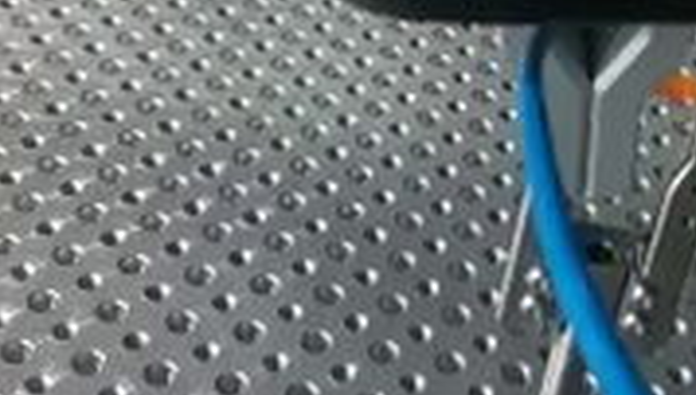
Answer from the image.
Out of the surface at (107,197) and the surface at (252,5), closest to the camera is the surface at (107,197).
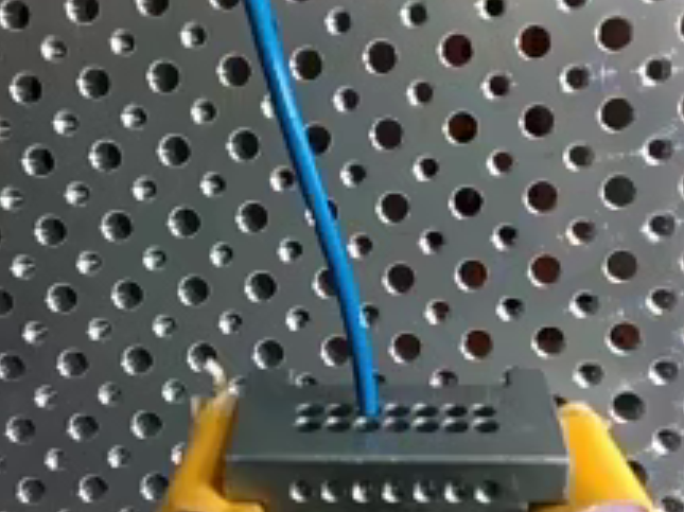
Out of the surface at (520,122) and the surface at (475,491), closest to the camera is the surface at (475,491).
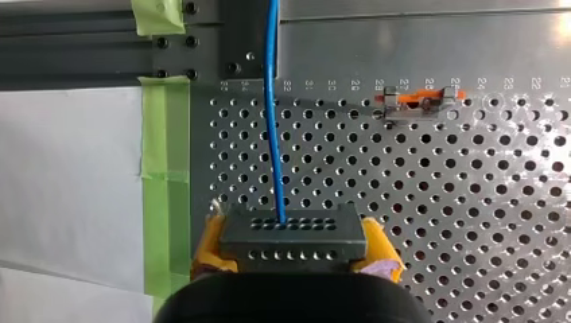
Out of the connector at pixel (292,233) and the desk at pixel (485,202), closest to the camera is the connector.
